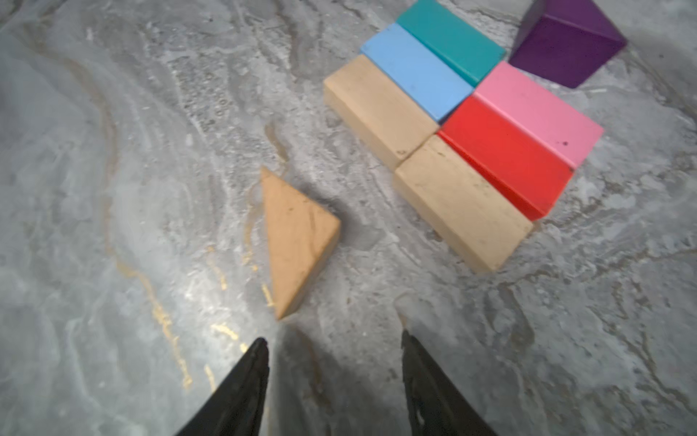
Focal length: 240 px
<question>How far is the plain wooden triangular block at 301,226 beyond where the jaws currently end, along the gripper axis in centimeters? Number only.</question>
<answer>2.3</answer>
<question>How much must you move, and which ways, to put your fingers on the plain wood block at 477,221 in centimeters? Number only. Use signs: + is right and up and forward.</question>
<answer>6.3, 3.5, 3.6</answer>
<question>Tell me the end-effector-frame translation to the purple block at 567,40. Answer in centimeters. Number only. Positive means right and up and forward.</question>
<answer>12.5, 10.7, 9.7</answer>
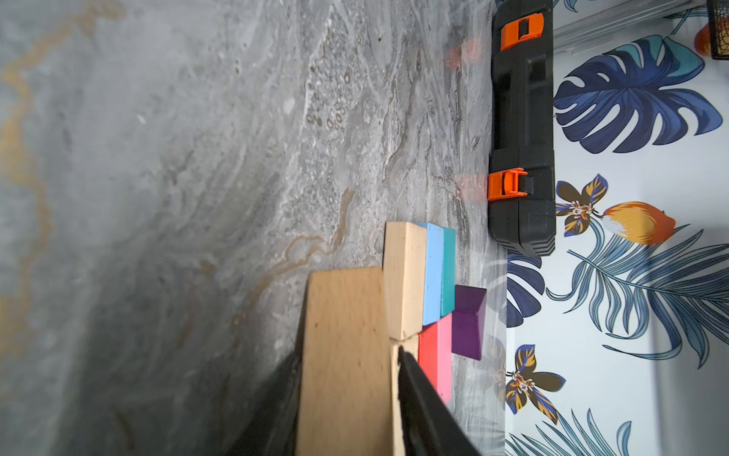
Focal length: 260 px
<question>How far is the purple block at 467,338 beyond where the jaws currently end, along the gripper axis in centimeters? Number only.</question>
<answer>8.8</answer>
